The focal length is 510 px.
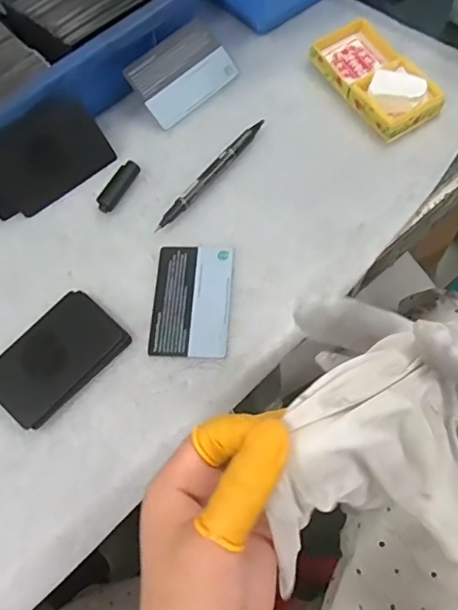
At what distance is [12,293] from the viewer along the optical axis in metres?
0.370

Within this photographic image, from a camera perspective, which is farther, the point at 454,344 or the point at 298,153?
the point at 298,153

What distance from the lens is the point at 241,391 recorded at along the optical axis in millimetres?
331

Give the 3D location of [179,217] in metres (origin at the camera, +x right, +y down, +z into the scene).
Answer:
(-0.037, -0.064, 0.383)

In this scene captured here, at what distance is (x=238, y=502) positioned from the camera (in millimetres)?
184

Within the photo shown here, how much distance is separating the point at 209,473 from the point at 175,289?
169mm

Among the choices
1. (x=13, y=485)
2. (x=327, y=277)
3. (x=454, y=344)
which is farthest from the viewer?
(x=327, y=277)

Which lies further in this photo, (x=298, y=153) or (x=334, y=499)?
(x=298, y=153)

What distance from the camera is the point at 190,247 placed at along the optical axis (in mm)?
374

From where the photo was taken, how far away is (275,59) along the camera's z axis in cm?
45.0

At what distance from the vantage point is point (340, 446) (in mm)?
191

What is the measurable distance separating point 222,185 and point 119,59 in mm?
122

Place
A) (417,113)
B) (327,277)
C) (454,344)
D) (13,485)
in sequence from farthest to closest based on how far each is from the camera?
(417,113), (327,277), (13,485), (454,344)

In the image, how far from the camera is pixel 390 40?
0.444 m

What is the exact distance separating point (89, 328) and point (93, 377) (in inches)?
1.35

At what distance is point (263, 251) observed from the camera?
0.368m

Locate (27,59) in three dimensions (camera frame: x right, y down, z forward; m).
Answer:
(-0.148, -0.179, 0.392)

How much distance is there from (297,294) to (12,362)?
197 mm

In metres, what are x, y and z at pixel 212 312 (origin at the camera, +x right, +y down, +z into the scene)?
(-0.011, 0.006, 0.349)

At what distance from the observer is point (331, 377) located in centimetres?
20.7

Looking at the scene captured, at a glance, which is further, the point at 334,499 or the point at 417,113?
the point at 417,113

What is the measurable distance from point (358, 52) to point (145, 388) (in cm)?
32.7

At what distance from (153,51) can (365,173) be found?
194 mm
